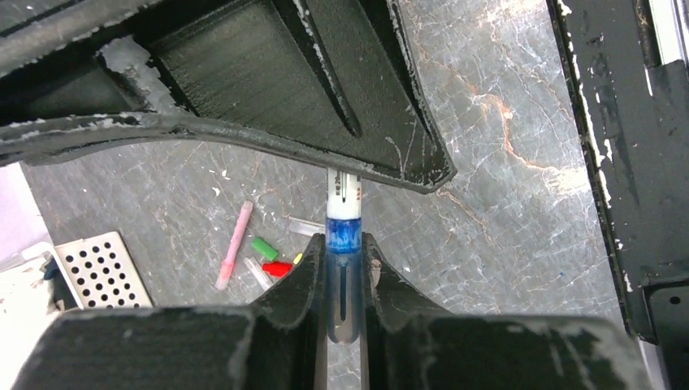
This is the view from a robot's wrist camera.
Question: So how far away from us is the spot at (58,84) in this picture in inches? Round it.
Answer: 3 inches

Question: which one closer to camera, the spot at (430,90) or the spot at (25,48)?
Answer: the spot at (25,48)

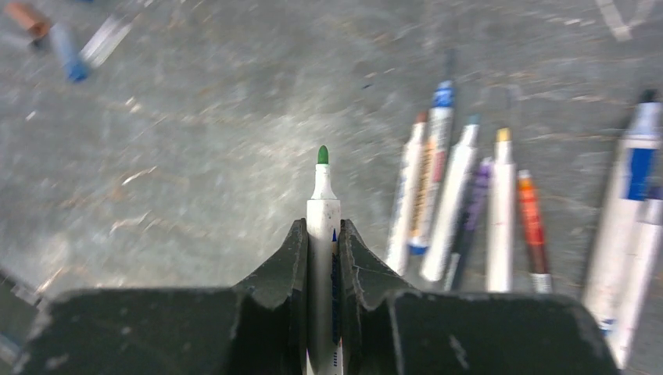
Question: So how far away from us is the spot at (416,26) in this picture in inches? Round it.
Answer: 8 inches

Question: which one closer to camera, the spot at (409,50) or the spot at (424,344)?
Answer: the spot at (424,344)

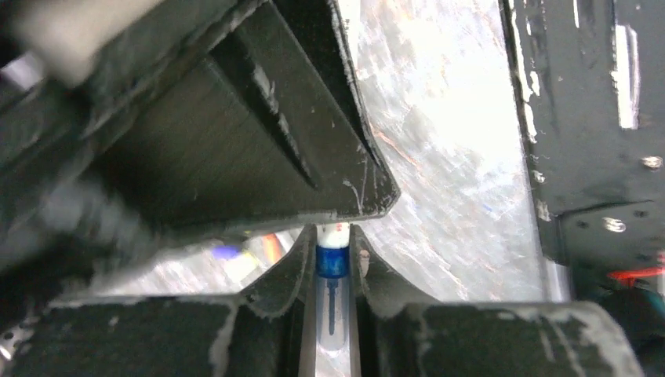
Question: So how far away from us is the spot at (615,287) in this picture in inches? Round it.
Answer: 11 inches

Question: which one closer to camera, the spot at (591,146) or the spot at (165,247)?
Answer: the spot at (165,247)

